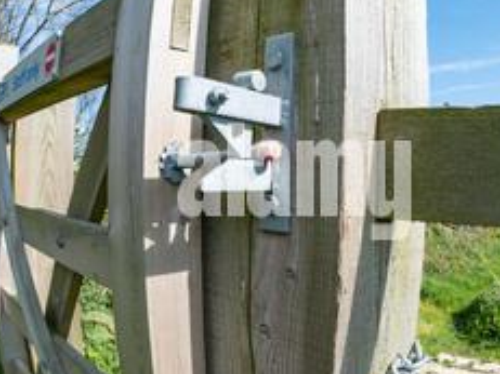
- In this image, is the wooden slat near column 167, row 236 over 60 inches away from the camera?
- No.
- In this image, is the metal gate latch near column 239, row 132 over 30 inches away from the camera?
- Yes.
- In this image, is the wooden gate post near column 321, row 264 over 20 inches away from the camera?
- Yes.
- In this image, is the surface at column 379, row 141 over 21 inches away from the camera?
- Yes.
